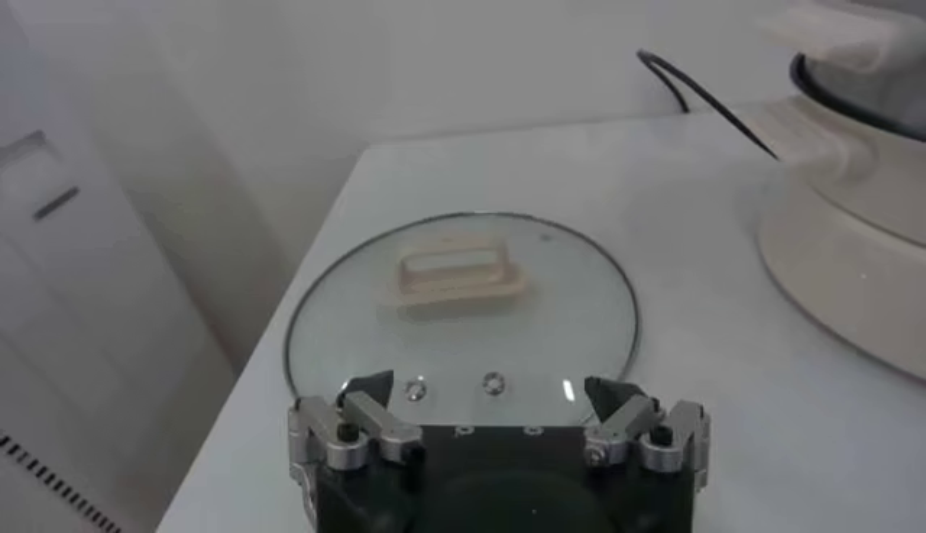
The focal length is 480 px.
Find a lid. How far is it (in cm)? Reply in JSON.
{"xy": [481, 301], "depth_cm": 39.4}
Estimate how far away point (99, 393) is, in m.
0.561
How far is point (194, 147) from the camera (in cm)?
69.9
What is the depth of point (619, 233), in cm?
45.6
